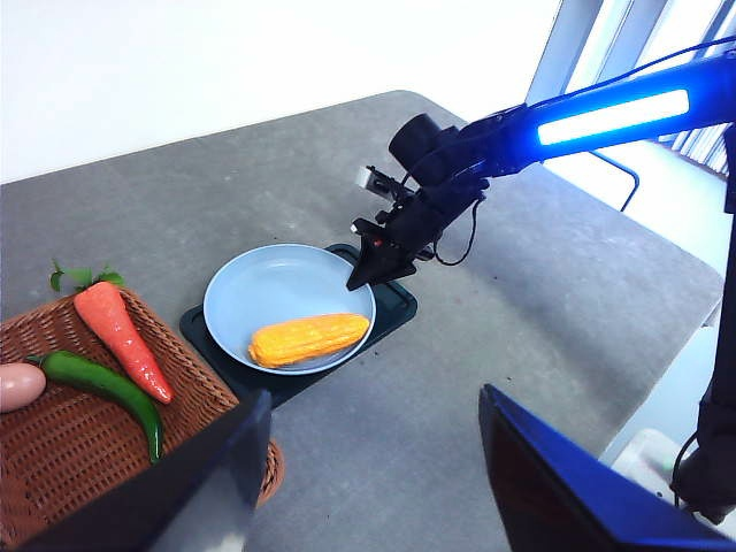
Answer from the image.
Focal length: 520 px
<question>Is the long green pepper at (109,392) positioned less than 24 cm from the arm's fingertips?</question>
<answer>no</answer>
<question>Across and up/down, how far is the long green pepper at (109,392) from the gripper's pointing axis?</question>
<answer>24.9 cm to the left, then 20.2 cm down</answer>
